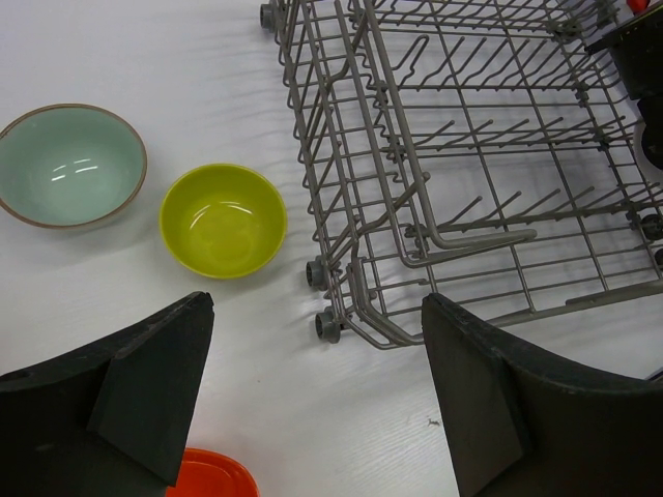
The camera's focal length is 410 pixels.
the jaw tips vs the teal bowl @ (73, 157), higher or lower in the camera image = lower
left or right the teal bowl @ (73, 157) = left
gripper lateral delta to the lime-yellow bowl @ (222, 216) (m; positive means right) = -0.107
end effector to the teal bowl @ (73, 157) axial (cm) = 22.4
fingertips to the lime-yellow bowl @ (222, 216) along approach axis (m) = 0.206
